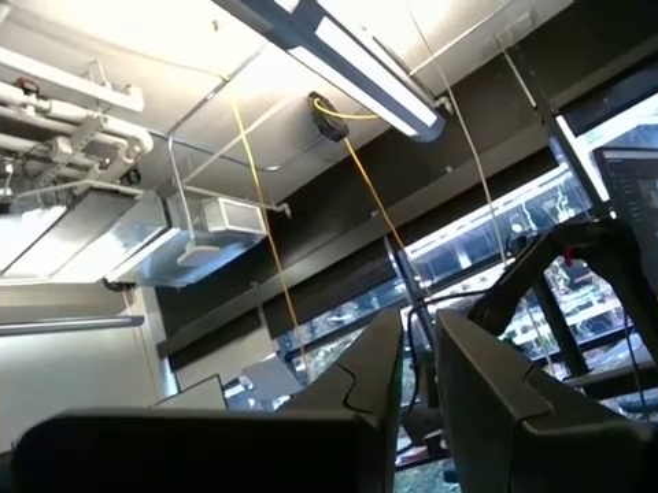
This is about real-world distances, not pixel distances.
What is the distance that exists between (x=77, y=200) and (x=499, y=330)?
276.2 centimetres

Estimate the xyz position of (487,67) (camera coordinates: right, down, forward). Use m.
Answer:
(1.137, -1.282, 3.095)

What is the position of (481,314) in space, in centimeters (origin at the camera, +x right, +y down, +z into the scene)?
(21.4, 9.5, 60.2)

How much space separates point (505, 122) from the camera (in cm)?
303.4

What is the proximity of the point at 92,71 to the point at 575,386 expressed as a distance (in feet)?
8.263

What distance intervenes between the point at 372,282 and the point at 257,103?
67.18 inches

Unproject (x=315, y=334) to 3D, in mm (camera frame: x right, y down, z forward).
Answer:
(-105, 786, 3962)

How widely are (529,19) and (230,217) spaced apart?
254.9 centimetres

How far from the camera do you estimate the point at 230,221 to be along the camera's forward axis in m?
3.579

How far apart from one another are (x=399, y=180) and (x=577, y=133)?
1.300 metres

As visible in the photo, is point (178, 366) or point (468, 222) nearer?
point (468, 222)

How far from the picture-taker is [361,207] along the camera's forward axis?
357.0cm

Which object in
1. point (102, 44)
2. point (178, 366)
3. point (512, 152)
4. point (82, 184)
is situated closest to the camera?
point (102, 44)

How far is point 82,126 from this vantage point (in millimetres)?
2412

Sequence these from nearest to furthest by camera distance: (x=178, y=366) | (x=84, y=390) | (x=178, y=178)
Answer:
(x=178, y=178), (x=84, y=390), (x=178, y=366)

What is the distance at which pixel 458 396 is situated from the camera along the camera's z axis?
8.0 centimetres

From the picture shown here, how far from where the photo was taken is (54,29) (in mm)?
2076

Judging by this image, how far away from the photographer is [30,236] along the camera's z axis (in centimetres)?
306.5

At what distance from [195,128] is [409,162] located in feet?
5.045

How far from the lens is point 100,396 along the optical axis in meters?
4.035

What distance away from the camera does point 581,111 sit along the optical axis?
292.7 cm

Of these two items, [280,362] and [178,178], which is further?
[280,362]

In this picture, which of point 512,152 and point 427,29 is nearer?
point 427,29
